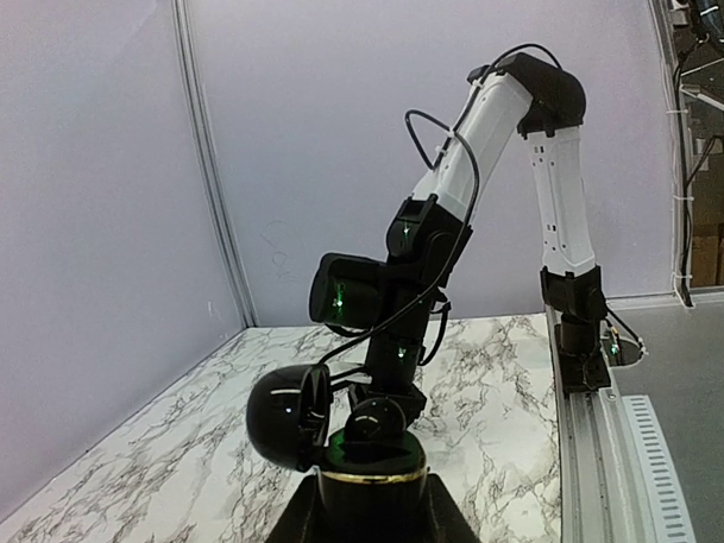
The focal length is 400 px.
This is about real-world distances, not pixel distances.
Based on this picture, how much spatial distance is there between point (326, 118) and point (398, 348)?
57.8cm

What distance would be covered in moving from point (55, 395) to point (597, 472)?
792mm

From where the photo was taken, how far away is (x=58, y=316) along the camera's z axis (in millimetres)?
555

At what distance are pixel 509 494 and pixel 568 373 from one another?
227 millimetres

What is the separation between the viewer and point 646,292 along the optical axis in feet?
2.171

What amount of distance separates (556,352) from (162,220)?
813mm

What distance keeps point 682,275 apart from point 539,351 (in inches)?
14.49

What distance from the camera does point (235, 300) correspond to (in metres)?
1.007

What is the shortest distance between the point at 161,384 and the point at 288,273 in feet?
1.294

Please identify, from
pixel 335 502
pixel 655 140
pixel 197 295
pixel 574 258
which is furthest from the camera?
pixel 197 295

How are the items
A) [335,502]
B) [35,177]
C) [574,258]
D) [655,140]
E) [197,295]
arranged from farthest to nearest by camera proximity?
[197,295]
[655,140]
[35,177]
[574,258]
[335,502]

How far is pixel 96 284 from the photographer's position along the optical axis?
0.638 meters

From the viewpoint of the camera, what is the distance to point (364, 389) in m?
0.406

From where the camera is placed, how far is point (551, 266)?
509 millimetres

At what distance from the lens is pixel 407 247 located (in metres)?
0.391

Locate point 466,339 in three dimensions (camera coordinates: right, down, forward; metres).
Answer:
(0.185, 0.119, 0.685)

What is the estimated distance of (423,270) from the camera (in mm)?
384

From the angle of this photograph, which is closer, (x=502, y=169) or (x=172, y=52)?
(x=502, y=169)

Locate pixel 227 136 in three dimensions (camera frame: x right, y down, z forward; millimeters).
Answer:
(-326, -329, 902)

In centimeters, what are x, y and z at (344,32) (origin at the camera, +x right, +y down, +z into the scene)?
(-3.8, -49.2, 72.8)

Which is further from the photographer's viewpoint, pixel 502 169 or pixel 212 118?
pixel 212 118

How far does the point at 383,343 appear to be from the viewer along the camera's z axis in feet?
1.318

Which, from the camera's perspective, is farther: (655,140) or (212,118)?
(212,118)
